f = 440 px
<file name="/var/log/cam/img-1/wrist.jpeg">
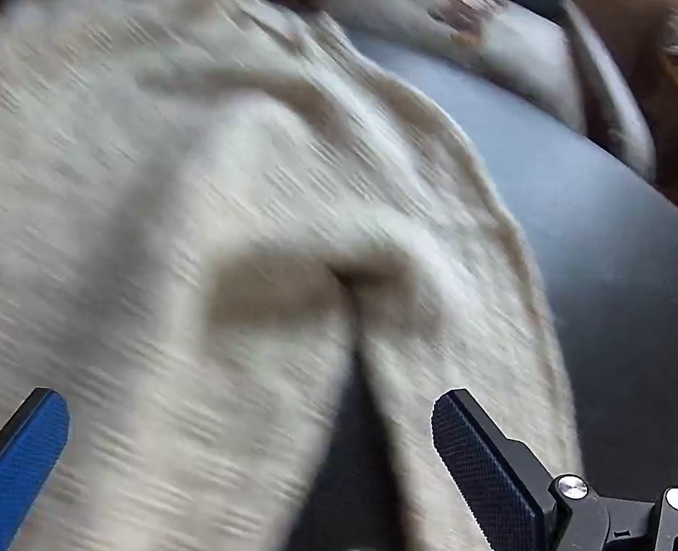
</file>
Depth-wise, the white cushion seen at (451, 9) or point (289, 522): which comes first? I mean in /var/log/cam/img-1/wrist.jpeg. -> Point (289, 522).
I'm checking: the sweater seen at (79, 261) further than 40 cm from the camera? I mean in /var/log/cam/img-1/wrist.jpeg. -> Nope.
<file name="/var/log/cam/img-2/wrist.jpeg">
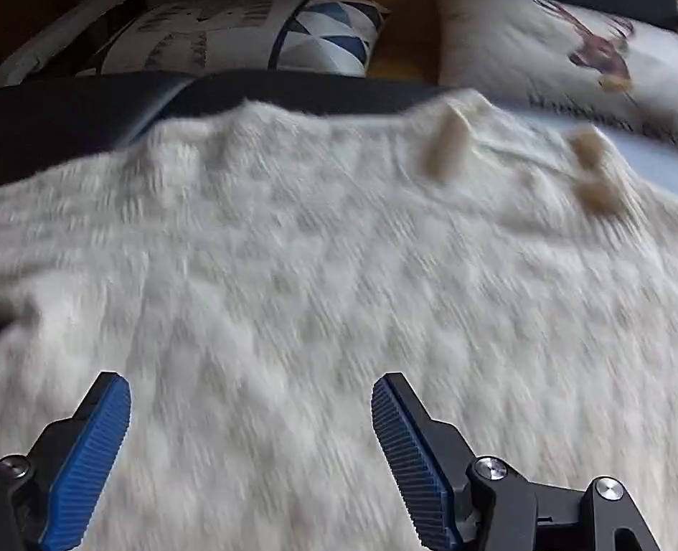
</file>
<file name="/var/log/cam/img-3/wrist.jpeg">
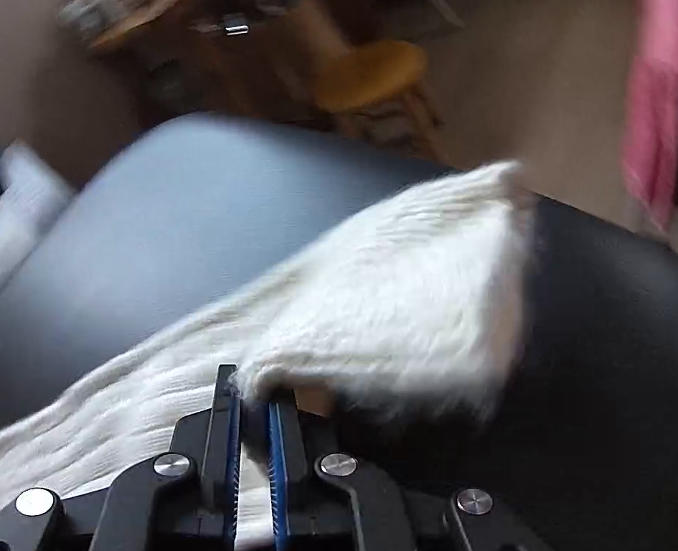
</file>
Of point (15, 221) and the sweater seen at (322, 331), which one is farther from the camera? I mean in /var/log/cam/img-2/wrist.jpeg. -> Point (15, 221).
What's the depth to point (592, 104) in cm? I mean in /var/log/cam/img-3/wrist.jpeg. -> Approx. 95.7 cm.
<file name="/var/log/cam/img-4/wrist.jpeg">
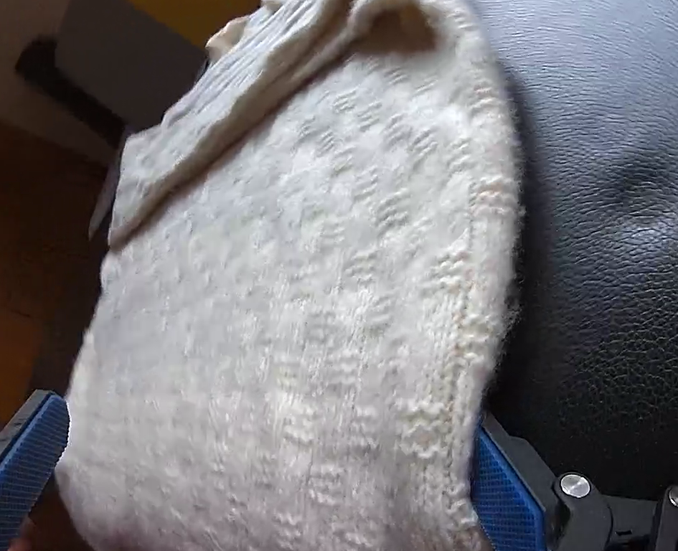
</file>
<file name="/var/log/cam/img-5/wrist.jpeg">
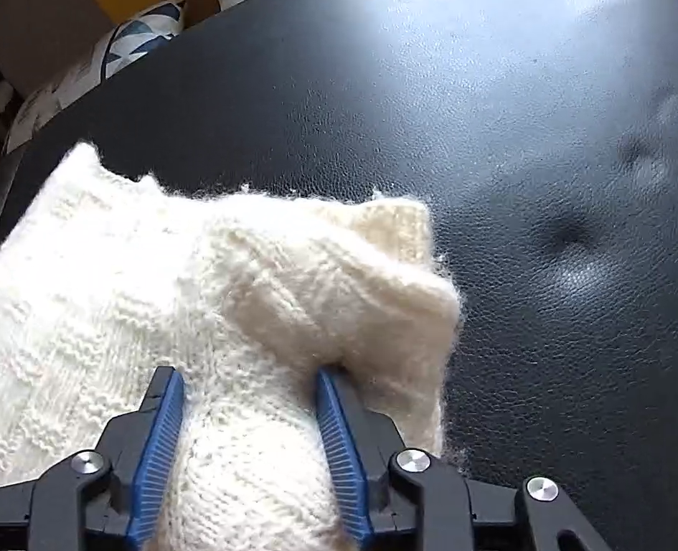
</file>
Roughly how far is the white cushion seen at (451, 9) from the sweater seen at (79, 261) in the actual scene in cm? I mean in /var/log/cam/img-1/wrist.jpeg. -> Approx. 68.0 cm.
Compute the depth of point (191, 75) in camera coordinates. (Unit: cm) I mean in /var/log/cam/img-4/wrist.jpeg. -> Approx. 109.5 cm.
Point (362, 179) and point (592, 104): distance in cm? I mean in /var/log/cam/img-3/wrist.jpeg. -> Approx. 103.5 cm.
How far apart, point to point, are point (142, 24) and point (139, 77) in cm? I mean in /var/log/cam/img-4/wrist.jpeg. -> Approx. 17.5 cm.
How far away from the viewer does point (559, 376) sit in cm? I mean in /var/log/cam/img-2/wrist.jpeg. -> Approx. 16.3 cm.
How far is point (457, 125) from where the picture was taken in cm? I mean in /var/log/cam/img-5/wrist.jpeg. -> Approx. 23.1 cm.
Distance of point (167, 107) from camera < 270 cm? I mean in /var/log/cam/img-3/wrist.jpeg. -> Yep.
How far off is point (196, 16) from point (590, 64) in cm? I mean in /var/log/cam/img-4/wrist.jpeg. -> Approx. 112.6 cm.
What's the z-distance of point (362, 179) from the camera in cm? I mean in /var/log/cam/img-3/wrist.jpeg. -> Approx. 25.2 cm.
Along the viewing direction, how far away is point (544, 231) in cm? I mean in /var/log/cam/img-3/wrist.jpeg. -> Approx. 19.1 cm.
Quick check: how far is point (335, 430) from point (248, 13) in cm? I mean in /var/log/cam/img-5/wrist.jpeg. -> Approx. 42.7 cm.
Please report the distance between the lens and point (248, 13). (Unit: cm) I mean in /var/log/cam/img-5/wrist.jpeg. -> Approx. 38.9 cm.
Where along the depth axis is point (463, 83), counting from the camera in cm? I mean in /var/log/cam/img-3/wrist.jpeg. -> Approx. 116.7 cm.
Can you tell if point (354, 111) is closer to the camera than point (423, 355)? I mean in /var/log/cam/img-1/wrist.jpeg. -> Nope.
